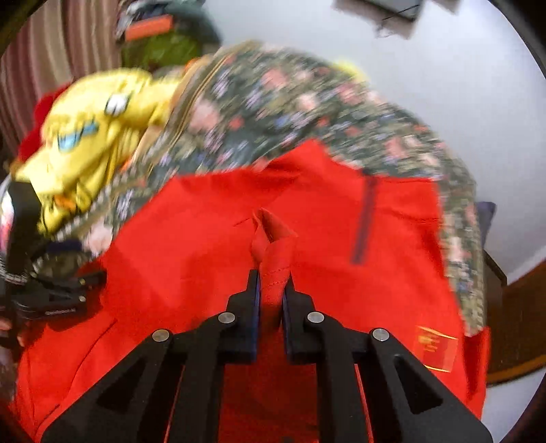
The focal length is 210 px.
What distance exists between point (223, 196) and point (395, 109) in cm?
46.3

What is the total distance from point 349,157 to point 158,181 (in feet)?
0.994

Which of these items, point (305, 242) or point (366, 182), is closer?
point (305, 242)

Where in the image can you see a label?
[435,348]

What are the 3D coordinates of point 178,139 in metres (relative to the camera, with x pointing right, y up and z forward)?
(-0.151, 0.149, 0.320)

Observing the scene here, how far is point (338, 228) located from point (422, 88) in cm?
108.1

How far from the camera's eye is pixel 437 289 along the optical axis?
0.539 ft

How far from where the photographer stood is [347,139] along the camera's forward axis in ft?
1.105

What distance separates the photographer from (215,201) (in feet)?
0.906

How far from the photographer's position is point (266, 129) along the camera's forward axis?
327 mm

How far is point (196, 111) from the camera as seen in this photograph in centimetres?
30.1

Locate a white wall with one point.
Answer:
(444, 85)

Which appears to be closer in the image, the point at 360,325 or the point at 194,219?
the point at 360,325

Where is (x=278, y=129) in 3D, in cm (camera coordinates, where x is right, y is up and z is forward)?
(2.1, 16.2, 32.6)

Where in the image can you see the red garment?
(273, 252)

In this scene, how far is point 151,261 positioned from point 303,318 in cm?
17.8

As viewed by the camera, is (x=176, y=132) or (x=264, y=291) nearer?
(x=264, y=291)

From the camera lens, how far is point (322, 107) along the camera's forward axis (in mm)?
331

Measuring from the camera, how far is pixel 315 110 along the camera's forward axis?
0.326 m

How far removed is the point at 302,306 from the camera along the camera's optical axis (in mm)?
85
